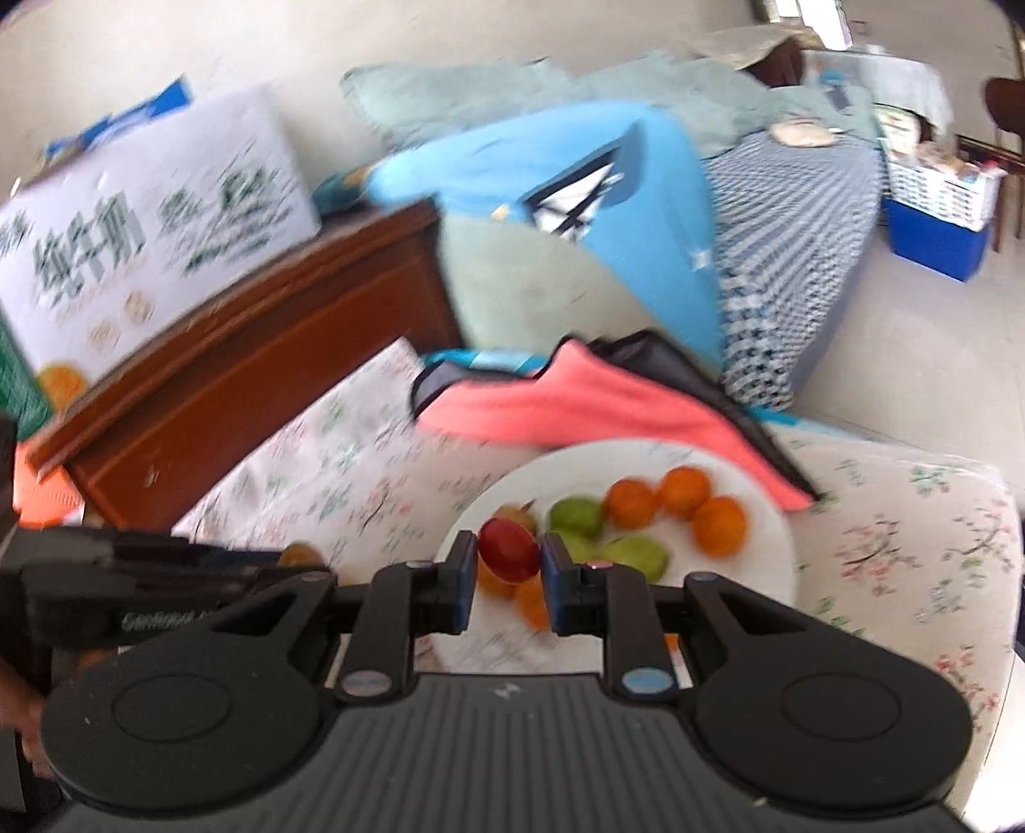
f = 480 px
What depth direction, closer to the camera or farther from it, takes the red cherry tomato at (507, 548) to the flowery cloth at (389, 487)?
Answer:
farther
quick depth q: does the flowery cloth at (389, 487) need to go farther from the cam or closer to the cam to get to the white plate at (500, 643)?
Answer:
closer
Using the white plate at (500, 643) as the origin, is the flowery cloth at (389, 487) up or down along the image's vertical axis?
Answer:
up
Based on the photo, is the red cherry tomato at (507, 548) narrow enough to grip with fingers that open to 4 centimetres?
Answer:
yes
